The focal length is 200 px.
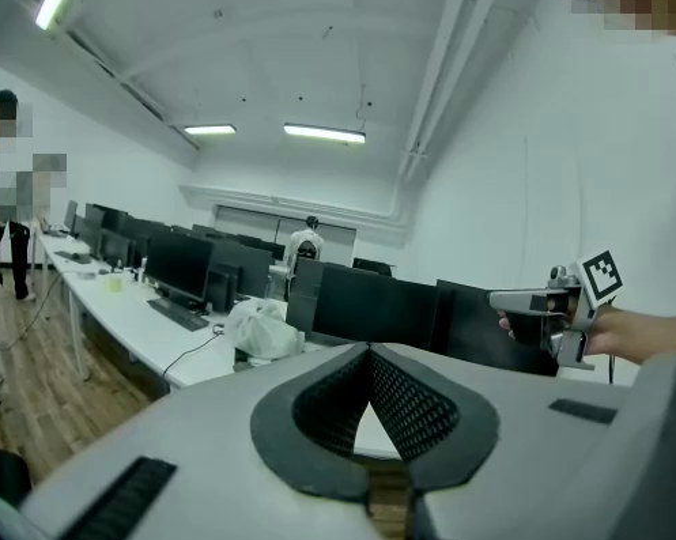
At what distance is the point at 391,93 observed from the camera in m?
2.013

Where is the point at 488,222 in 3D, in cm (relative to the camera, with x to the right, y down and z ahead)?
(91.5, -27.4, 102.2)

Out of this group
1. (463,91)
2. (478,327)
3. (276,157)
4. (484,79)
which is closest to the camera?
(478,327)

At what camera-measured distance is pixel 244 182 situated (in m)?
4.006

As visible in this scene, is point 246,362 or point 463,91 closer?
point 246,362

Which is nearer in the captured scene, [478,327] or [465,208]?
[478,327]

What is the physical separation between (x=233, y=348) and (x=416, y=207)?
135.14 inches

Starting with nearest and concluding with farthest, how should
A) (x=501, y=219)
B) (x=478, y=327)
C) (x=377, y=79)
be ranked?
(x=478, y=327), (x=501, y=219), (x=377, y=79)

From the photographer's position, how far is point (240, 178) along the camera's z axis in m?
4.024

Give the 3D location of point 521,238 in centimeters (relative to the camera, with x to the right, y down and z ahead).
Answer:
(82.5, -12.1, 70.3)

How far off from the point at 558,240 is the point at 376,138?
3355 millimetres

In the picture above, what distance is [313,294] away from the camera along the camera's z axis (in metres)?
1.255

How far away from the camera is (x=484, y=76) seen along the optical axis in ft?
3.286

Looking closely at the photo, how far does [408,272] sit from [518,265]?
2.541m

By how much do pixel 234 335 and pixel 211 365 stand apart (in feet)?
0.571

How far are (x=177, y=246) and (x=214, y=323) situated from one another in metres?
0.481

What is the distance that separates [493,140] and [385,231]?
291.3 centimetres

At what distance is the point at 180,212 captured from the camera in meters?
4.298

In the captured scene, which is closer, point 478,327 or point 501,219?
point 478,327

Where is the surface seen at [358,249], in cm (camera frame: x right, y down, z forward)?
(39.8, -40.0, 401.0)

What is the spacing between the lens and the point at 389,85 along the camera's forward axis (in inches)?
74.37

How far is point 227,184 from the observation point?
4089 millimetres

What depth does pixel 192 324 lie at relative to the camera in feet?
3.138
